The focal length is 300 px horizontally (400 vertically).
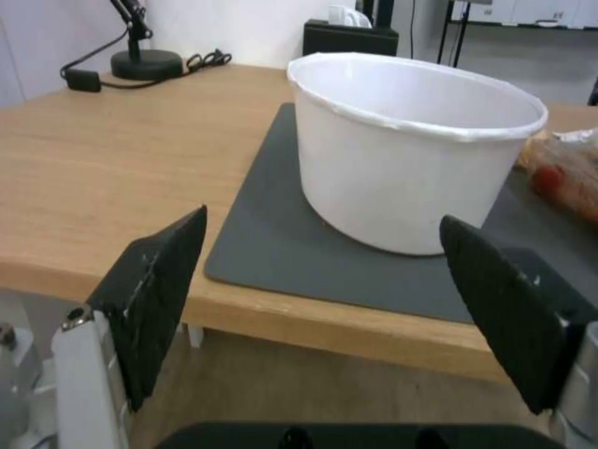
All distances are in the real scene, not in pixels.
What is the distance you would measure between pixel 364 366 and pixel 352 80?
0.934 m

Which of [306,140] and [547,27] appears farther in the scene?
[547,27]

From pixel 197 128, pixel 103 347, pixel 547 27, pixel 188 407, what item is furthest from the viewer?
pixel 547 27

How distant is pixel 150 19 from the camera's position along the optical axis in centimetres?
78.9

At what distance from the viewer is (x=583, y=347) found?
0.067 metres

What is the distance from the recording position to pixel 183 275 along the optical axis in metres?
0.108

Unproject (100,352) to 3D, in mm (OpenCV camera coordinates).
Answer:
(-45, 22, 68)

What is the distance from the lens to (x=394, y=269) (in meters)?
0.256

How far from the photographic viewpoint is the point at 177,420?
95.6 centimetres

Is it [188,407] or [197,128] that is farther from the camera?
[188,407]

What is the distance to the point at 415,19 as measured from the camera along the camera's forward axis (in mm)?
2559

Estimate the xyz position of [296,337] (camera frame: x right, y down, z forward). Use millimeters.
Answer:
(-1, 64, 231)

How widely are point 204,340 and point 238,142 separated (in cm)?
90.3

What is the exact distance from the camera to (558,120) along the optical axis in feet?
1.995

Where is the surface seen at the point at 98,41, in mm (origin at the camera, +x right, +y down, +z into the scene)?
(-530, -365, 794)

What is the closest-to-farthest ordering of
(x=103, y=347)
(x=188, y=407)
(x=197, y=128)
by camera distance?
(x=103, y=347), (x=197, y=128), (x=188, y=407)

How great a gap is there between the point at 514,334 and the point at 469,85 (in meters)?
0.320

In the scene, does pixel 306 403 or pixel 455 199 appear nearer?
pixel 455 199

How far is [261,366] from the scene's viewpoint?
110.7cm

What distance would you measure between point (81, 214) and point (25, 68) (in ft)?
2.757

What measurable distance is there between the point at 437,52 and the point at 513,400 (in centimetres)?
228.3

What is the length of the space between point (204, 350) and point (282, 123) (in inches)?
34.79

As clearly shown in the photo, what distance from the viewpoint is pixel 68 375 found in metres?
0.065
